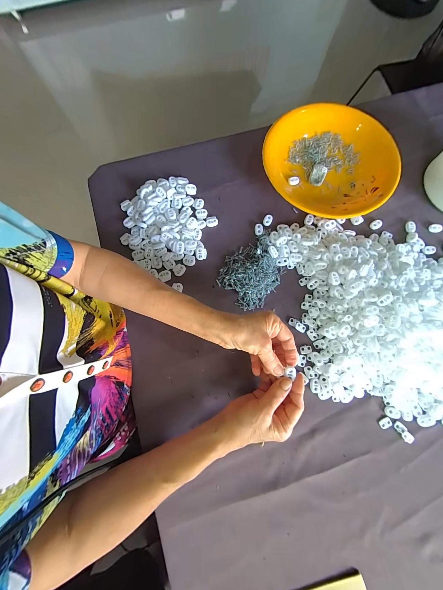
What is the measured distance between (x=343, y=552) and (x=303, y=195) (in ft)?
1.848

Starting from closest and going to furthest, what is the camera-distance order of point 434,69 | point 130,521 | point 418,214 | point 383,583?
point 130,521
point 383,583
point 418,214
point 434,69

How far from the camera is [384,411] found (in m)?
0.328

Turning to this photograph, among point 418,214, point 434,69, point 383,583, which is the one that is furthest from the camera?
point 434,69

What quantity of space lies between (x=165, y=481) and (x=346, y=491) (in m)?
0.265

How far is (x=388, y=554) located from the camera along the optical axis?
0.292 m

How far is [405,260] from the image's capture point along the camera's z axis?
0.355 meters

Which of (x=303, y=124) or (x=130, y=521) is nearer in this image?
(x=130, y=521)

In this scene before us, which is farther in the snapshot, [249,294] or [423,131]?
[423,131]

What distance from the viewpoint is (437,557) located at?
0.962ft

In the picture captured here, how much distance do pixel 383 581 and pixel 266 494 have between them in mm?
187

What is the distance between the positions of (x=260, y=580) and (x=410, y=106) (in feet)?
2.909

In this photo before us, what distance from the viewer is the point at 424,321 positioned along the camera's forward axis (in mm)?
318

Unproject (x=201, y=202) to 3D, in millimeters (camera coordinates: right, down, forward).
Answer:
(-37, -176, 396)

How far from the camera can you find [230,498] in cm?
30.3

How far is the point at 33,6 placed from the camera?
1352 mm

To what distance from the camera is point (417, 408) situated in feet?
1.063

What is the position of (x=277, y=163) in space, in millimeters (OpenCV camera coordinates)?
(107, -252, 401)

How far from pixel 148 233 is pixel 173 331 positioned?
182 millimetres

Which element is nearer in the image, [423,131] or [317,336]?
[317,336]

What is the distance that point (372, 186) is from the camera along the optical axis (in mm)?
397

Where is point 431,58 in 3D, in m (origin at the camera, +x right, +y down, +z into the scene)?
(0.579, -0.652, 0.575)

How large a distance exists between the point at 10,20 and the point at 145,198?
236.4 cm
